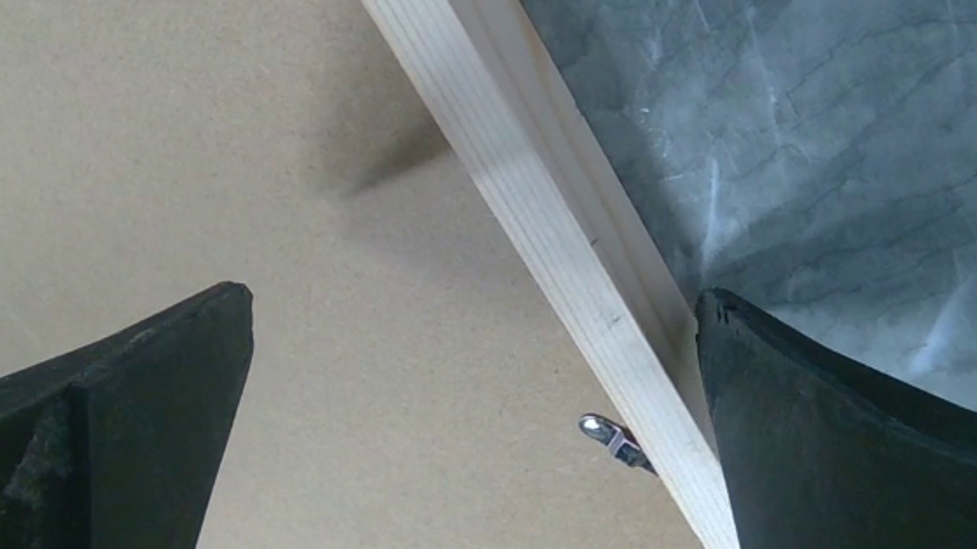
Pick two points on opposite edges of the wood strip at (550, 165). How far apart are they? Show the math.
Actual size ≈ 2.4 cm
Opposite edges: (490, 204), (593, 139)
Apparent size = √((593 − 490)² + (204 − 139)²) = 122 px
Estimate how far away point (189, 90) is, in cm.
17.9
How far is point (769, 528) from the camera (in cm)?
10.9
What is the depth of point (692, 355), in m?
0.155
